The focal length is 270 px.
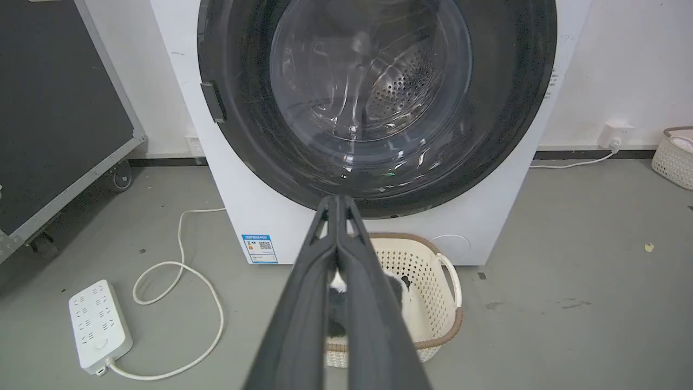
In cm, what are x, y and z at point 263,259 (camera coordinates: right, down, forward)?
(-20.6, 17.9, 67.2)

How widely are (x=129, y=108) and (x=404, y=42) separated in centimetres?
112.1

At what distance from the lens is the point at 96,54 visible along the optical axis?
2.835ft

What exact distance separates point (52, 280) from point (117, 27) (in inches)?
32.66

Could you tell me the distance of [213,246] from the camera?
785 mm

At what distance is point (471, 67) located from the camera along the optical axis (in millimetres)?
392

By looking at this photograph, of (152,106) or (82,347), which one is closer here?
(82,347)

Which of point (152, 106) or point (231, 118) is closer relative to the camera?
point (231, 118)

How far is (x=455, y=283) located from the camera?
46.7 centimetres

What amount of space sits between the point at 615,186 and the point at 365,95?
1050mm

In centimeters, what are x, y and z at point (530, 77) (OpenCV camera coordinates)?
(24.6, -14.9, 34.2)

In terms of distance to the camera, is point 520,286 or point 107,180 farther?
point 107,180

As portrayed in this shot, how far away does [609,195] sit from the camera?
867mm

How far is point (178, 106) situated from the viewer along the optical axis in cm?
102.0

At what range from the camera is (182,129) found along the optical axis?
107.9 cm

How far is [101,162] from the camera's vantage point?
90.8cm

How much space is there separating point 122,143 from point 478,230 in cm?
124.9

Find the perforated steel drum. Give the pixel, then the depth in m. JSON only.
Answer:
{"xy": [400, 91], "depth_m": 0.440}
